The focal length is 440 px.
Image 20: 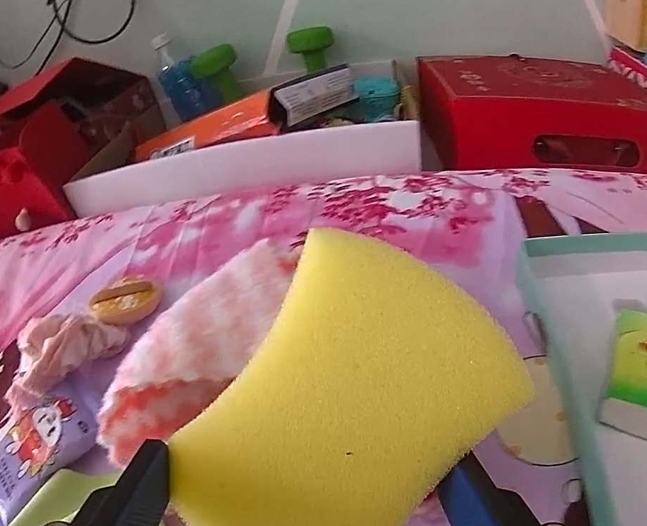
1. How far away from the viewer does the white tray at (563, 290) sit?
It's about 0.245 m away.
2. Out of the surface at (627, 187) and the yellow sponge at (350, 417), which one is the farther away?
The surface at (627, 187) is the farther one.
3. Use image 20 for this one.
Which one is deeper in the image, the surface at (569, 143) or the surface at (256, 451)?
The surface at (569, 143), it's more distant.
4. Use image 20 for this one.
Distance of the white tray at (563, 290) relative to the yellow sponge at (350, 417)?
About 0.207 m, straight-line.
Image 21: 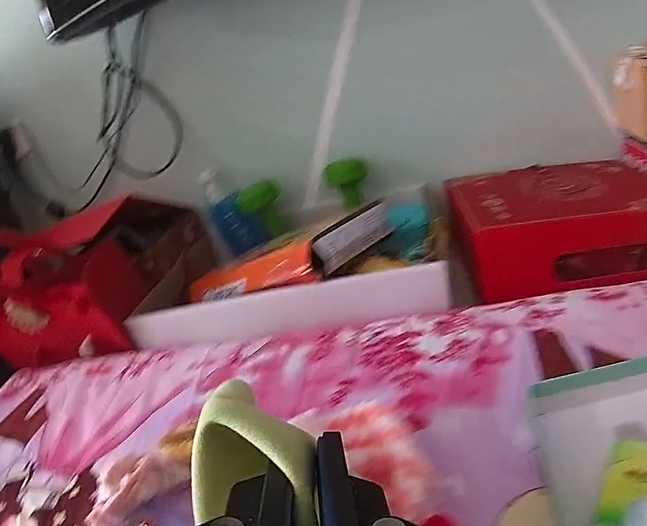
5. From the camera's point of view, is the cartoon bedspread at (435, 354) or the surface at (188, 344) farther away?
Probably the surface at (188, 344).
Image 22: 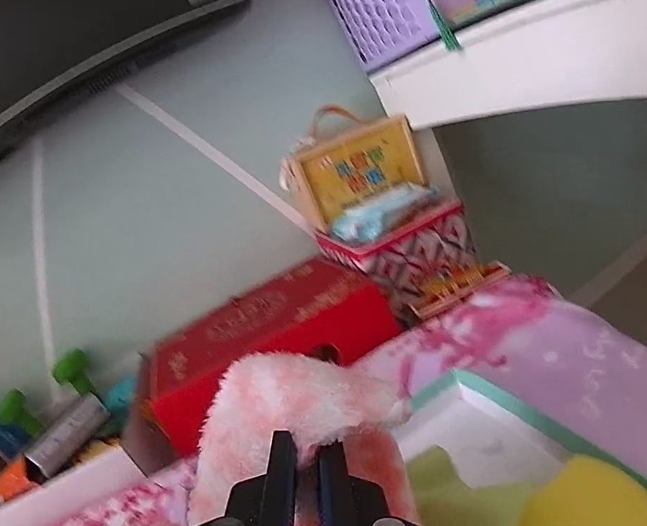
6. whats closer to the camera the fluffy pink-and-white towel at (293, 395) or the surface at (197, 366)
Should be the fluffy pink-and-white towel at (293, 395).
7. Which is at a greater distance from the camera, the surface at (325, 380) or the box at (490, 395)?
I think the box at (490, 395).
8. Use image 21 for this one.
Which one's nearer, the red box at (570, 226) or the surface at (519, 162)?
That would be the red box at (570, 226).
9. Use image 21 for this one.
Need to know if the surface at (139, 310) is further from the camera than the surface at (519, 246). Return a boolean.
true
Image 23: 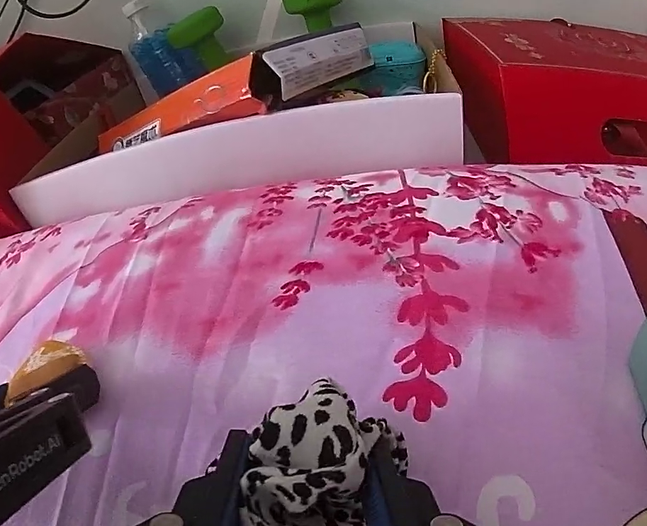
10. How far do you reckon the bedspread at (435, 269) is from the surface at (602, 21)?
Estimated: 0.551 m.
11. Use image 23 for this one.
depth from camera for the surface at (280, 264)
Its depth is about 0.224 m.
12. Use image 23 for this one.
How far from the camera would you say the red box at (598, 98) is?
The red box at (598, 98) sits about 0.295 m away.
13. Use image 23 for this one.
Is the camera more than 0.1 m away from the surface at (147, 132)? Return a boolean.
true
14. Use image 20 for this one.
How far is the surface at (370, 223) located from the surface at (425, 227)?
The distance is about 0.042 m.
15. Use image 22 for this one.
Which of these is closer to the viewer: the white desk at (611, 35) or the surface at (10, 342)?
The white desk at (611, 35) is nearer the lens.
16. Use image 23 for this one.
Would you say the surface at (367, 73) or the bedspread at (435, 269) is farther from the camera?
The surface at (367, 73), it's more distant.
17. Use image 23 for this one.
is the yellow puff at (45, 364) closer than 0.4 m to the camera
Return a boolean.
true
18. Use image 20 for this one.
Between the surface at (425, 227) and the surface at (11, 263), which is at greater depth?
Probably the surface at (11, 263).
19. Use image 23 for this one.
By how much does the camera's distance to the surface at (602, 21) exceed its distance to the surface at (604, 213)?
by 0.241 m
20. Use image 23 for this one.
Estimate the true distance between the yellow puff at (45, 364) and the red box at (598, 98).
Best guess: 0.427 m.
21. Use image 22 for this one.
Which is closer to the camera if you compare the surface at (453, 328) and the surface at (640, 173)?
The surface at (453, 328) is closer.
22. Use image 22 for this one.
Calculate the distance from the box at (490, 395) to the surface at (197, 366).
I get 0.380 m.
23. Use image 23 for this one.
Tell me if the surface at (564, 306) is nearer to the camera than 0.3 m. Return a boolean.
true
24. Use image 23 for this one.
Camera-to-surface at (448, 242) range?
Looks like 0.214 m.
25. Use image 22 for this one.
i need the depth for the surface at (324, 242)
Somewhere near 0.739 m.
